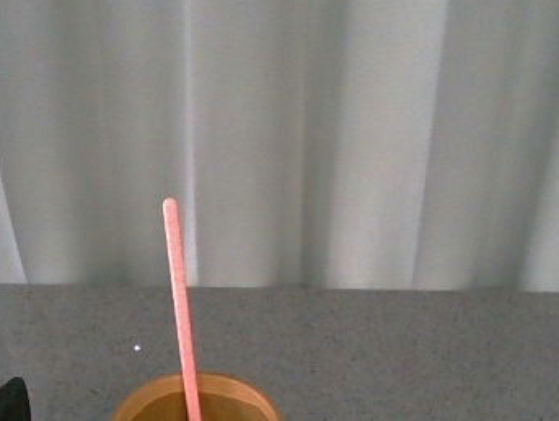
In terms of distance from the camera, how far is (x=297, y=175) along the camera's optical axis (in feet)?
2.052

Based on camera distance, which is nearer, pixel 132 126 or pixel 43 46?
pixel 43 46

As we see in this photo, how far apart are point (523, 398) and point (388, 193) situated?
20.9 cm

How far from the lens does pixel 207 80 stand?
0.545 meters

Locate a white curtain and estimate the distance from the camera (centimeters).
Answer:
(360,48), 55.4 centimeters

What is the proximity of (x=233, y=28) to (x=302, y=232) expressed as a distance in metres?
0.221

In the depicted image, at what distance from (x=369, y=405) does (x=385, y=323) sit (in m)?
0.112

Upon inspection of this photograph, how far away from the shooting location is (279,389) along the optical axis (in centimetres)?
52.0

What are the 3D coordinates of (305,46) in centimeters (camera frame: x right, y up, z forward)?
(2.1, 13.9, 56.6)

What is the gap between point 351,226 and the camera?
24.97 inches

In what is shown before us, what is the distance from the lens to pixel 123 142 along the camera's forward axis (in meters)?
0.610

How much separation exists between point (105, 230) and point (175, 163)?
0.104 meters

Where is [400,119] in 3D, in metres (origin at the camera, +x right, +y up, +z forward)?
(0.102, 0.077, 0.570)

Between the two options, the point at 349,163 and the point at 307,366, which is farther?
the point at 349,163

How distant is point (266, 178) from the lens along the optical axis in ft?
1.989

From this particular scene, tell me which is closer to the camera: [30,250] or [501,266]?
[30,250]

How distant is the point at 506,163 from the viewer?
620 millimetres

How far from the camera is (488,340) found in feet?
1.923
